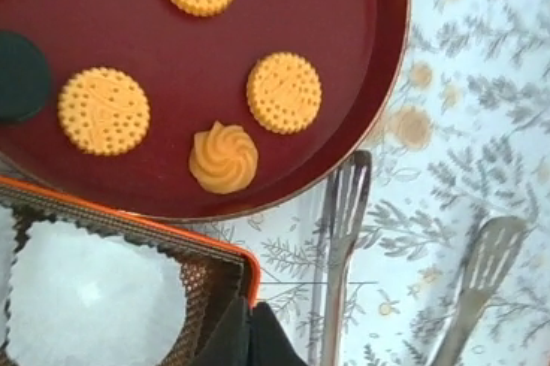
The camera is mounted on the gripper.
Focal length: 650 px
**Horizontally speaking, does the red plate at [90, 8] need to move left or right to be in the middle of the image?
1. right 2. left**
1

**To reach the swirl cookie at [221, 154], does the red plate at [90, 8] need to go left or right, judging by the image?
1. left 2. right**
2

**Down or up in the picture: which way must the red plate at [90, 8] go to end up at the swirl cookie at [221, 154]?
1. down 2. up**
1

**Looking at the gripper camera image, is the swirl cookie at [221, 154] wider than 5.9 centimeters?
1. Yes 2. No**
2

